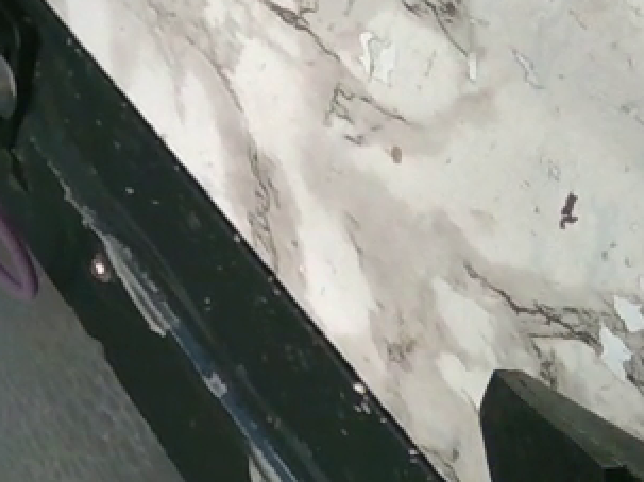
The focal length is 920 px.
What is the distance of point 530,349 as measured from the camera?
0.753 feet

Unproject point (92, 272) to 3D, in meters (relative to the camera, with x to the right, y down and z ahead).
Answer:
(-0.101, 0.014, 0.399)

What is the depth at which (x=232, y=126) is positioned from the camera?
30.0 cm

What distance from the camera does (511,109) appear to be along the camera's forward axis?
21.6cm

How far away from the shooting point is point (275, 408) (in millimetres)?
324

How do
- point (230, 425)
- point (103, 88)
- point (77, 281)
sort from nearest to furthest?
point (230, 425)
point (103, 88)
point (77, 281)

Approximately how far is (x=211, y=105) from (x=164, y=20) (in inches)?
1.42

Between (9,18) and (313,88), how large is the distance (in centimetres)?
19.3

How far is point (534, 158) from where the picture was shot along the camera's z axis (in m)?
0.215

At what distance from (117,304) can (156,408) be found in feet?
0.155

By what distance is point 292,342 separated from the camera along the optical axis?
0.305 m

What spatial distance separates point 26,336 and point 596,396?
0.353 meters

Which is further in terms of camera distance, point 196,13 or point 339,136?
point 196,13

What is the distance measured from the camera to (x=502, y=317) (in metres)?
0.233

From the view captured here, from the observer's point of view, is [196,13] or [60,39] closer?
[196,13]

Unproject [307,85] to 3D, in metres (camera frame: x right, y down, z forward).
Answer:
(-0.005, -0.045, 0.269)

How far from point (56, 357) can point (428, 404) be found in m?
0.262

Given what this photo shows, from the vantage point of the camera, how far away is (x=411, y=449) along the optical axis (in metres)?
0.273

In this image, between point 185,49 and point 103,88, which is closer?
point 185,49

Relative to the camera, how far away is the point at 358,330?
0.277 meters

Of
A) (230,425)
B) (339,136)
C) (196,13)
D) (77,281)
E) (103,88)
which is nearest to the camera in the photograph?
(339,136)

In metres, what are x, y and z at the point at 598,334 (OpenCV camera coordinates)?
(0.062, 0.021, 0.214)

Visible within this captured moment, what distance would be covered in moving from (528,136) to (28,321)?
1.132 ft
